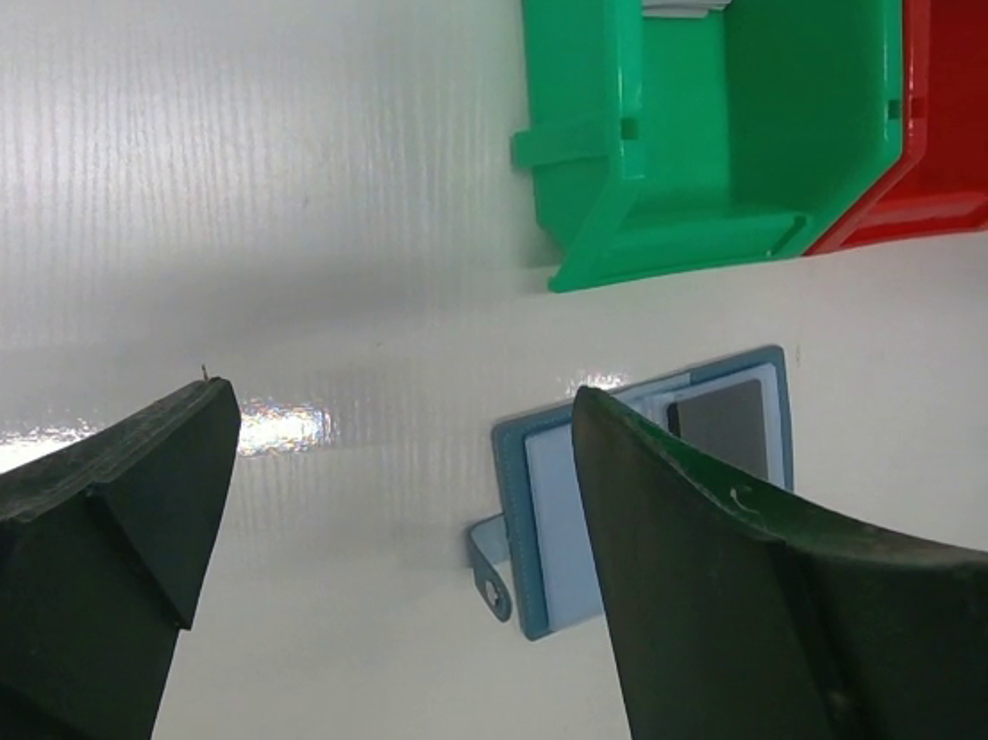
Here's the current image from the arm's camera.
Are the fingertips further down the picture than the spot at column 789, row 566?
No.

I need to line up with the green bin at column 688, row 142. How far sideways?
120 millimeters right.

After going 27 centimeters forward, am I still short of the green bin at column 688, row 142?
No.

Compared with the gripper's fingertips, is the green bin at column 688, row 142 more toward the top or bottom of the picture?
Top.

